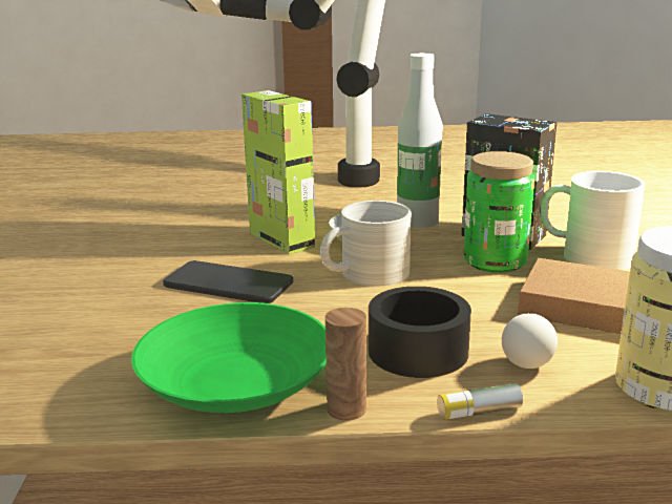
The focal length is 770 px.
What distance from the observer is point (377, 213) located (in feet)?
3.10

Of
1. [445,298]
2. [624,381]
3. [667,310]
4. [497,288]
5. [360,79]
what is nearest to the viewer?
[667,310]

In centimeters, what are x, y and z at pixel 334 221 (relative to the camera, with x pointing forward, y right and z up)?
(103.1, -0.2, 4.1)

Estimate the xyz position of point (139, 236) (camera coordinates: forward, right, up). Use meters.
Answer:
(1.058, -0.270, 0.021)

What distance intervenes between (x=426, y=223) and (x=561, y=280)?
27.4 centimetres

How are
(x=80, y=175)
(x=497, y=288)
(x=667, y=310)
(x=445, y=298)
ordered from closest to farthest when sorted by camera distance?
1. (x=667, y=310)
2. (x=445, y=298)
3. (x=497, y=288)
4. (x=80, y=175)

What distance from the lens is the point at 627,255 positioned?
0.93m

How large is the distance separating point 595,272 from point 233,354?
408mm

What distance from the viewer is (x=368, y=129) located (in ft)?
4.03

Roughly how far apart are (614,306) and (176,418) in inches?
17.36

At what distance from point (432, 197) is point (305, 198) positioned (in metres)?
0.19

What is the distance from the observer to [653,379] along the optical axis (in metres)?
0.65

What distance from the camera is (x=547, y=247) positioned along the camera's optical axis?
1.00 m

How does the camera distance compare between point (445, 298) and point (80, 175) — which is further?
point (80, 175)

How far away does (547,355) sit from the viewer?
0.70 meters

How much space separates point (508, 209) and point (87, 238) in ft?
1.85

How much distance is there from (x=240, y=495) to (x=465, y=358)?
3.878 feet

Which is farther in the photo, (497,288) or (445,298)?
(497,288)

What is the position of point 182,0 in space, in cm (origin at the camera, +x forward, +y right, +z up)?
(124.7, -24.8, 40.6)

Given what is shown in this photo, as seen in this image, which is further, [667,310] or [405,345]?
[405,345]

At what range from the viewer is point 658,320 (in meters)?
0.63

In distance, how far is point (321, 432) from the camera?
0.64 m

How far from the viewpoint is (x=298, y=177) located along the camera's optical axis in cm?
96.3
